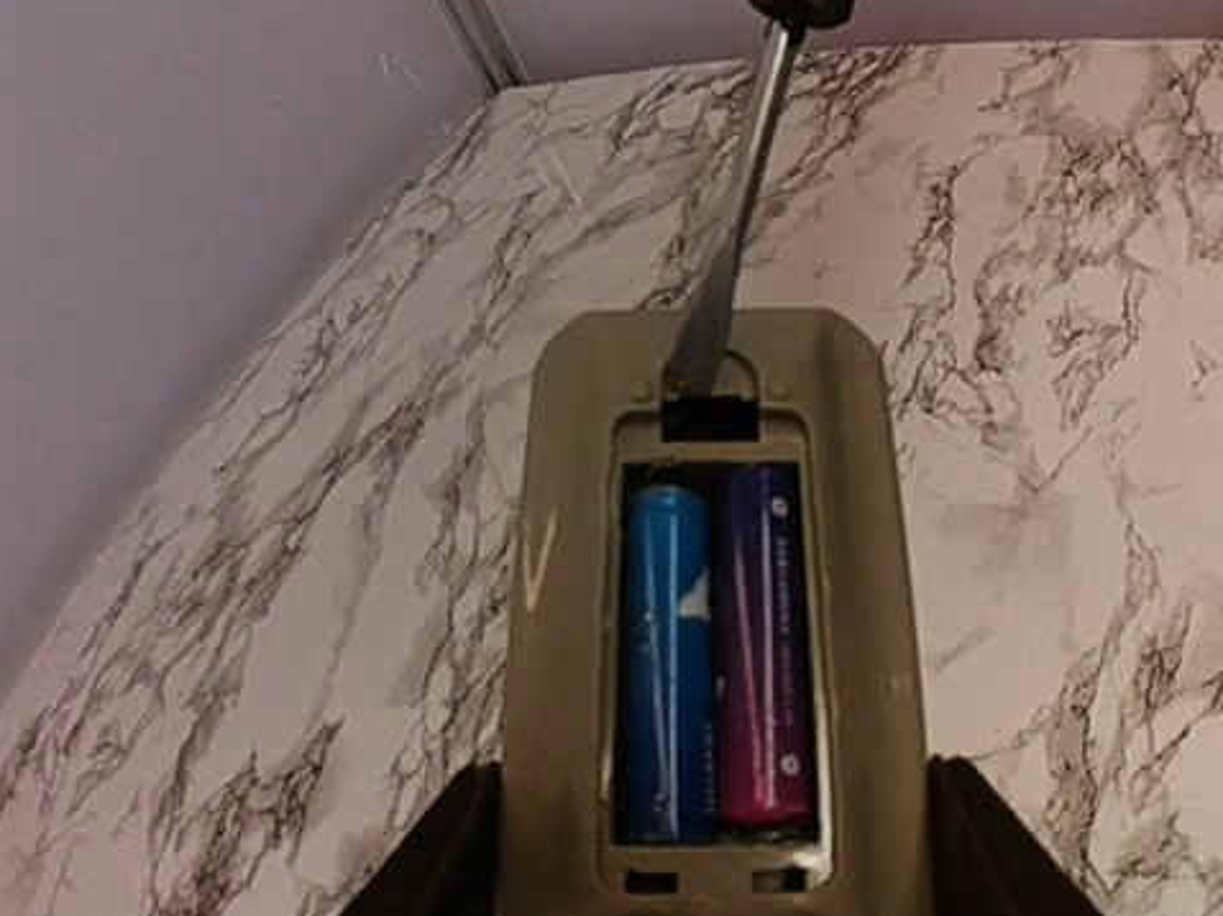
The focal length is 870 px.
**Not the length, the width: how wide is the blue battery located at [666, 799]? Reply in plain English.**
A gripper closing on the blue battery located at [666, 799] needs an opening of about 1.0 cm.

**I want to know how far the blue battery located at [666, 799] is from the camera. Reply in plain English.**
The blue battery located at [666, 799] is at a depth of 8.2 cm.

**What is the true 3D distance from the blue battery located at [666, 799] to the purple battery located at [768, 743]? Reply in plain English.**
The 3D distance between the blue battery located at [666, 799] and the purple battery located at [768, 743] comes to 1.2 cm.

